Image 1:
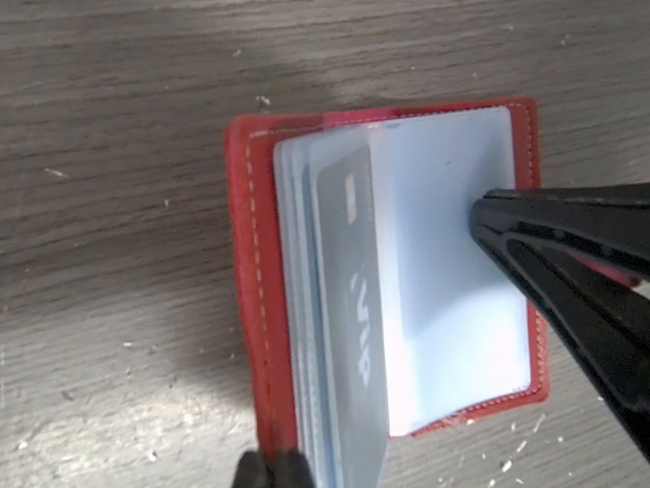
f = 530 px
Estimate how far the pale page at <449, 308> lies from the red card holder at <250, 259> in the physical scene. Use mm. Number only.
109
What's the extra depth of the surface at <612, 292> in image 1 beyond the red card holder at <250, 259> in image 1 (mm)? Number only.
70
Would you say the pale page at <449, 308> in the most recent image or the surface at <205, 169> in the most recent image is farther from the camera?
pale page at <449, 308> in the most recent image
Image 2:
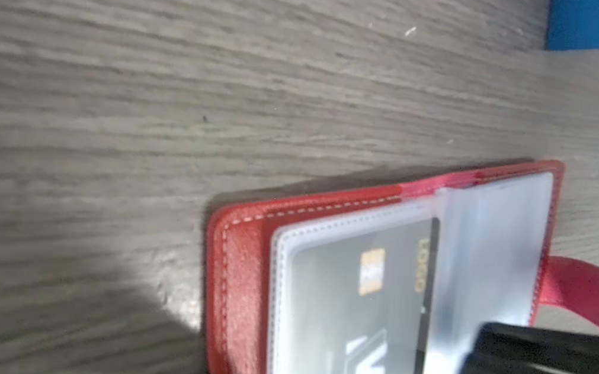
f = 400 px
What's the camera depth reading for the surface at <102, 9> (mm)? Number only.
61
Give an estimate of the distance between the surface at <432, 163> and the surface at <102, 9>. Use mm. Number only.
103
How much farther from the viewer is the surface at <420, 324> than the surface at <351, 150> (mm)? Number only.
24
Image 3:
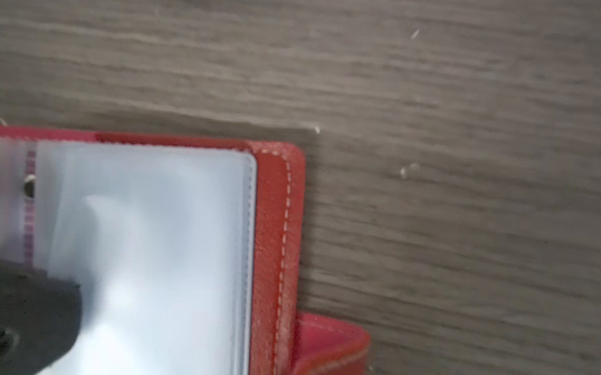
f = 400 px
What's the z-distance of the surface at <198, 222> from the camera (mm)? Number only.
94
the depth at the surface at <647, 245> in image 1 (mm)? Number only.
135
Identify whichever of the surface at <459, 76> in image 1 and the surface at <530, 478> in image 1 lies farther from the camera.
surface at <530, 478> in image 1
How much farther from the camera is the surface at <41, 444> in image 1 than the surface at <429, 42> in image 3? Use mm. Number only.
38
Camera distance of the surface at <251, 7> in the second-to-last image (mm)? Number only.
80
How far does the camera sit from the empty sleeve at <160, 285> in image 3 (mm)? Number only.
95
